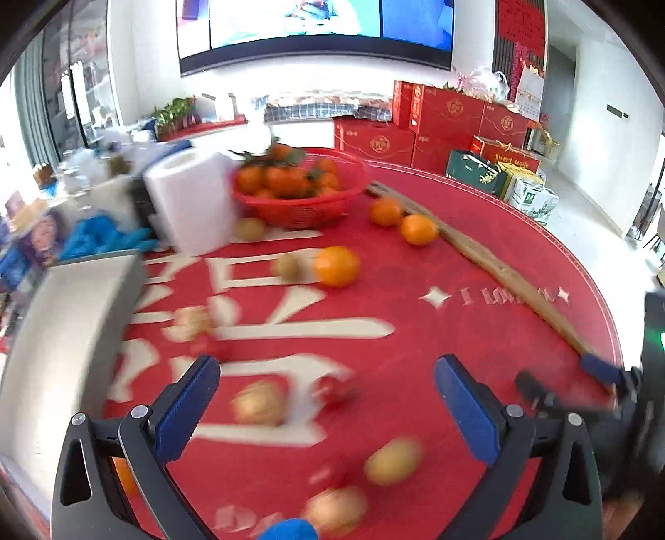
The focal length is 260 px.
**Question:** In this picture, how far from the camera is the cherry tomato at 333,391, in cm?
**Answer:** 14.1 centimetres

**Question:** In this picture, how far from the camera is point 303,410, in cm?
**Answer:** 14.9 centimetres

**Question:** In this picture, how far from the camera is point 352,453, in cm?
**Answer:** 12.9 centimetres

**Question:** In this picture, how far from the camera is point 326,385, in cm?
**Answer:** 14.4 centimetres

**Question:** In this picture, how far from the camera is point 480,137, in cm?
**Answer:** 108.7 centimetres

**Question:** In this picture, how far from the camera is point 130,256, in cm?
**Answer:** 20.0 centimetres

